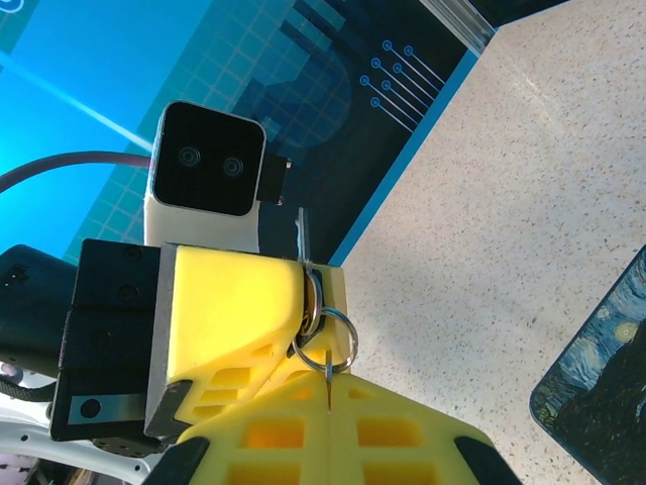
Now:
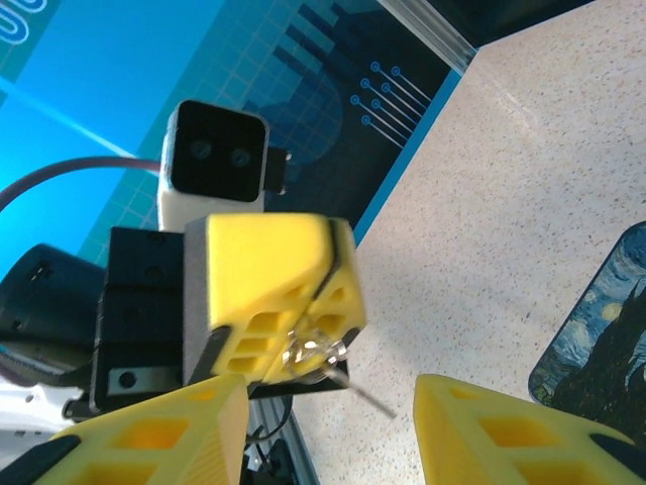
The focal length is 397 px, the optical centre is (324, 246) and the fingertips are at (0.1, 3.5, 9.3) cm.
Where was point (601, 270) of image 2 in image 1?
[616, 284]
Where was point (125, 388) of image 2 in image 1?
[88, 417]
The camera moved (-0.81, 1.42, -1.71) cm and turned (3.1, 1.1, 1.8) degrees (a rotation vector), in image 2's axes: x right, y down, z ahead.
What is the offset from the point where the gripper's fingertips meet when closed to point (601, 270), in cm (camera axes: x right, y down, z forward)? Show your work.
In image 1: (616, 284)
Lens distortion: small
Without the rotation = (616, 284) rotated by (-3.1, -1.1, -1.8) degrees = (607, 296)
Shift in y = 296 − 270 = 26 px
Pixels from centre = 296 − 246 = 50 px
Depth = (focal length × move down − pixels from centre × move ahead) / shift = (397 × 1.42 − 50 × (-1.71)) / 26 = (563.74 − (-85.5)) / 26 = 649.24 / 26 = 25.0 cm
Right of the camera ≈ 17.7 cm
Down from the camera ≈ 1.5 cm
From the fingertips = (right, down, depth) − fingertips = (17.7, 1.5, 25.0) − (0.1, 3.5, 9.3) = (17.6, -2.0, 15.7) cm
Is that point where the fingertips would close? no
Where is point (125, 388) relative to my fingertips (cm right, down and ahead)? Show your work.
In image 1: (88, 417)
Lens distortion: small
Without the rotation = (88, 417) rotated by (-3.1, -1.1, -1.8) degrees = (77, 453)
Shift in y = 453 − 388 = 65 px
Pixels from centre = 453 − 246 = 207 px
Depth = (focal length × move down − pixels from centre × move ahead) / shift = (397 × 1.42 − 207 × (-1.71)) / 65 = (563.74 − (-353.97)) / 65 = 917.71 / 65 = 14.1 cm
Right of the camera = (x − centre x) × depth / focal length = (125 − 324) × 14.1 / 397 = -7.1 cm
Down from the camera = (y − centre y) × depth / focal length = (388 − 246) × 14.1 / 397 = 5.0 cm
From the fingertips = (right, down, depth) − fingertips = (-7.1, 5.0, 14.1) − (0.1, 3.5, 9.3) = (-7.2, 1.5, 4.8) cm
Is that point where the fingertips would close? no
